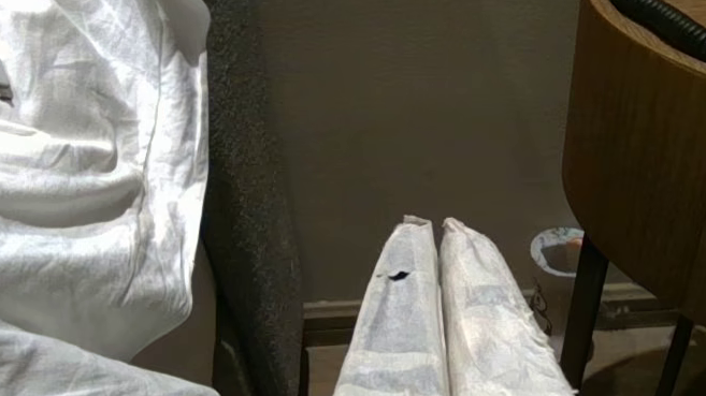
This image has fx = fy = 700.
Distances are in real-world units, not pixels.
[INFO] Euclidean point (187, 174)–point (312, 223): 50 cm
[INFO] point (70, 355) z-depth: 28 cm
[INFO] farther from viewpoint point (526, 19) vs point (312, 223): Point (312, 223)
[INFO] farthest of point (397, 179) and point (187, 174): Point (397, 179)
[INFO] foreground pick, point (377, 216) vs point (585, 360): Point (585, 360)
